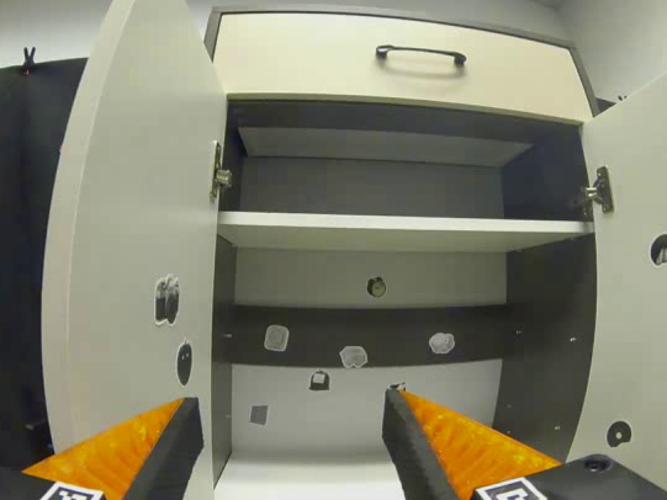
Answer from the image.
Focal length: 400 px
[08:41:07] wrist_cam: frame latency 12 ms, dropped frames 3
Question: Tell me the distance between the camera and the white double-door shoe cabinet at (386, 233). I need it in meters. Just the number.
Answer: 0.439

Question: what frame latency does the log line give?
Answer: 12 ms

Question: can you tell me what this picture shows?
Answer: an open cabinet with pale doors, a shelf and some stickers or patches on its surfaces, seen from between two orange and black gripper fingers.

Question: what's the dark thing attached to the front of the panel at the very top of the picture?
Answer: a dark drawer handle

